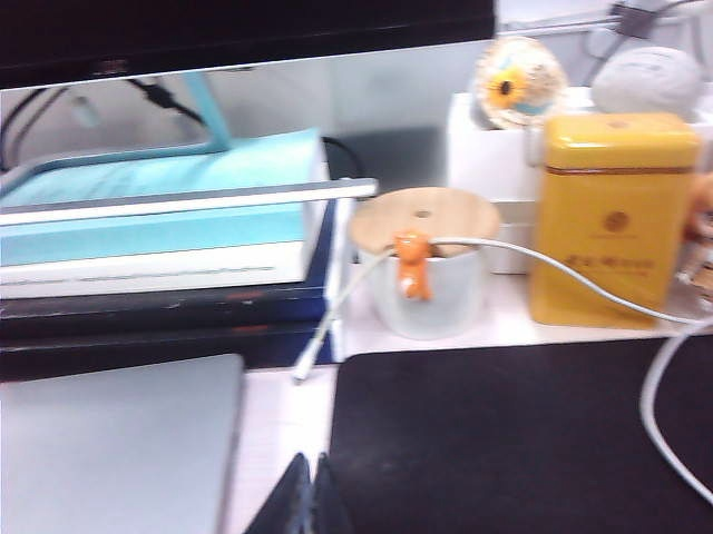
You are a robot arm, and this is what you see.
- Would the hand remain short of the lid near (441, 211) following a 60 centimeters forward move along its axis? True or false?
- False
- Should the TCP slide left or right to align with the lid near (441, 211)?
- Right
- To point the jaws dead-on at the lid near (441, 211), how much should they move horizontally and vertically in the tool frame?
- 5.8 centimeters right; 6.9 centimeters down
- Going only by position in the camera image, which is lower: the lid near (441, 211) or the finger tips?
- The finger tips
